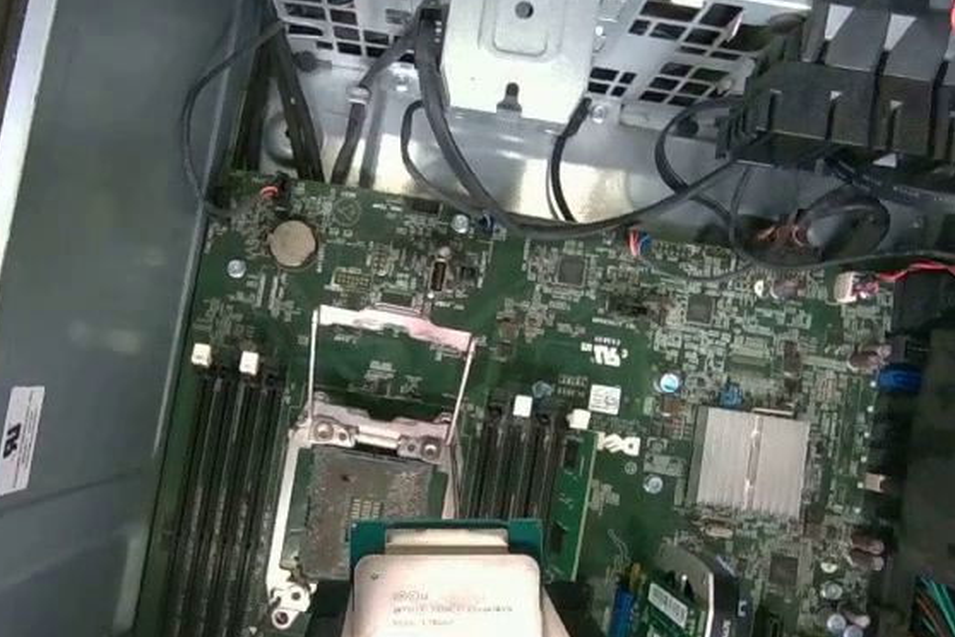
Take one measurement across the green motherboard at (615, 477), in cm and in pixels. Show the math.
True size ≈ 30.1 cm
Edges: (171, 417), (860, 511)
Size in pixels = √((860 - 171)² + (511 - 417)²) = 695 px
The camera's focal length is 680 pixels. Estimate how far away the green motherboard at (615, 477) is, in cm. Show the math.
Depth = focal length × true size / size in pixels = 680 × 30.1 / 695 = 29.5 cm
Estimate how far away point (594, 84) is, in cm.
30.0
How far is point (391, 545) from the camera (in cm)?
15.8
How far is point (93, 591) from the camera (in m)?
0.26
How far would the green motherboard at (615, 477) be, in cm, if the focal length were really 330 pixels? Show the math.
Depth = focal length × true size / size in pixels = 330 × 30.1 / 695 = 14.3 cm
